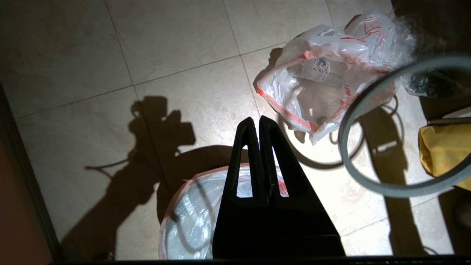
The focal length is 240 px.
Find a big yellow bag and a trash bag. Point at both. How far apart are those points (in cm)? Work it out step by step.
Big yellow bag: pixel (443, 140), depth ≈ 61.2 cm
Trash bag: pixel (300, 98), depth ≈ 65.1 cm
Difference across the image ≈ 38.1 cm
Depth difference = 65.1 − 61.2 = 3.9 cm
Straight-line distance = √(difference across the image² + depth difference²) = √(38.1² + 3.9²) = 38.3 cm
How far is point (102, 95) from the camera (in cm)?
63.3
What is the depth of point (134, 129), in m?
0.64
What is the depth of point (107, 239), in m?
0.64
